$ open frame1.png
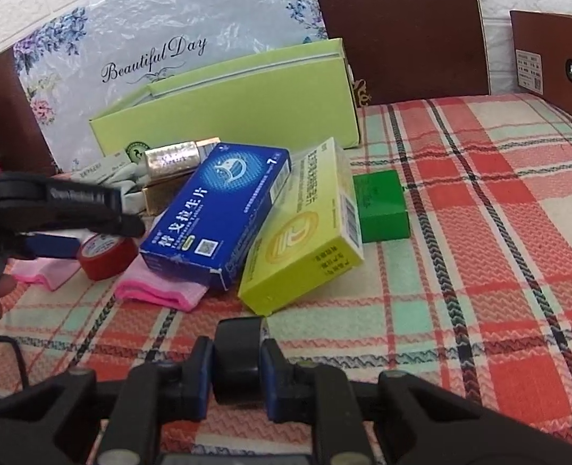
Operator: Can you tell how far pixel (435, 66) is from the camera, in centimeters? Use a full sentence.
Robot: Measured from the camera, pixel (435, 66) is 45.8 centimeters away.
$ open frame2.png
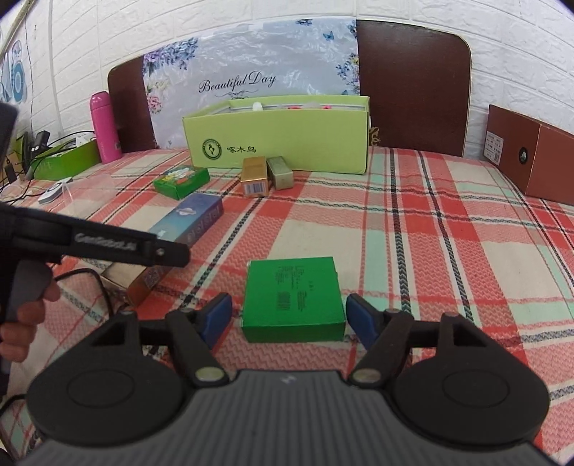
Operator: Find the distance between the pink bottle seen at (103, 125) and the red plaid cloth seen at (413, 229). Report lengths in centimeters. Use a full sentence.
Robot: Going straight from the pink bottle seen at (103, 125) to the red plaid cloth seen at (413, 229) covers 71.9 centimeters.
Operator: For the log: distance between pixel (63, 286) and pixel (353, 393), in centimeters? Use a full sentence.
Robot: Going straight from pixel (63, 286) to pixel (353, 393) covers 27.9 centimeters.
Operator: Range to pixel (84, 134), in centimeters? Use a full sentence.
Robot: The range from the camera to pixel (84, 134) is 59.8 centimeters.
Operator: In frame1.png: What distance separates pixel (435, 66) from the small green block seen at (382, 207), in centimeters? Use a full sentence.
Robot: Measured point to point, pixel (435, 66) and the small green block seen at (382, 207) are 32.5 centimeters apart.
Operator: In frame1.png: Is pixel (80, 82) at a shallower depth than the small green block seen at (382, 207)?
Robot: Nope.
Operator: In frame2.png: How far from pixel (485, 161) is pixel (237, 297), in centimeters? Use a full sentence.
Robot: The 3D distance between pixel (237, 297) and pixel (485, 161) comes to 50.7 centimeters.
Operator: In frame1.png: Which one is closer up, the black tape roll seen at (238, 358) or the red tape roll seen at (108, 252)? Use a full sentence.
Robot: Depth-wise, of the black tape roll seen at (238, 358) and the red tape roll seen at (108, 252), the nearer is the black tape roll.
